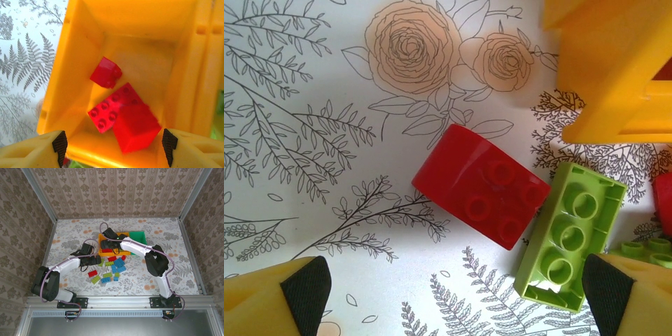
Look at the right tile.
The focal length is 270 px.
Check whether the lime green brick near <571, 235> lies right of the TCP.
yes
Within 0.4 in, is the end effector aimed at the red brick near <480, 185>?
no
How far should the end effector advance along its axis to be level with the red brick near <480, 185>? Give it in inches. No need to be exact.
approx. 1 in
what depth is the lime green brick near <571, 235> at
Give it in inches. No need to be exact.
approx. 5 in
